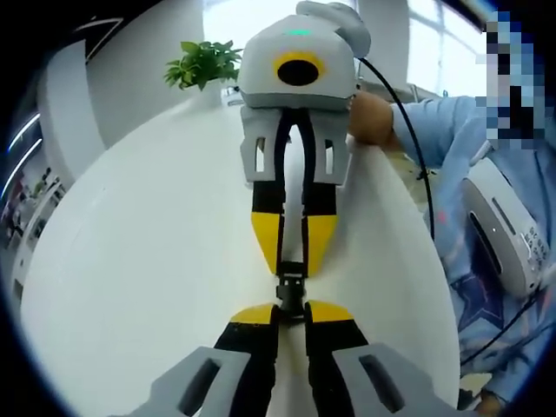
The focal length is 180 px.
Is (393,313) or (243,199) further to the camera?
(243,199)

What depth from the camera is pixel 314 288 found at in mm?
136

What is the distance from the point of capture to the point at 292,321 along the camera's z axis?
11.8 centimetres

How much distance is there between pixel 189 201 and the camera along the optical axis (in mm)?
211

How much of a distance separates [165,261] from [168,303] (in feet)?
0.15

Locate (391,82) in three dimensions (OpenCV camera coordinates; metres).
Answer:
(1.224, -1.606, 1.450)

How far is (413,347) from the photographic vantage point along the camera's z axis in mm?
91

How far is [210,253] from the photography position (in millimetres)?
160

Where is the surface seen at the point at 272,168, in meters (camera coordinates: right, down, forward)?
(-0.010, -0.035, 0.125)

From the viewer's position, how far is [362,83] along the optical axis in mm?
1395

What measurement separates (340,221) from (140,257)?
0.22 m

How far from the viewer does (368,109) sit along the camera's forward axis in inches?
9.92

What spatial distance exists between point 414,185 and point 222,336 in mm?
1743

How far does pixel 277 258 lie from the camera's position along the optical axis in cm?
13.8

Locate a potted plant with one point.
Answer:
(204, 62)

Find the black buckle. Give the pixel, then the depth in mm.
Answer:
[291,291], 124 mm

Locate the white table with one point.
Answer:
(130,261)

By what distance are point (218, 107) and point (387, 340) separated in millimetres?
828

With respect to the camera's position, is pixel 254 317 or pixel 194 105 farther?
pixel 194 105
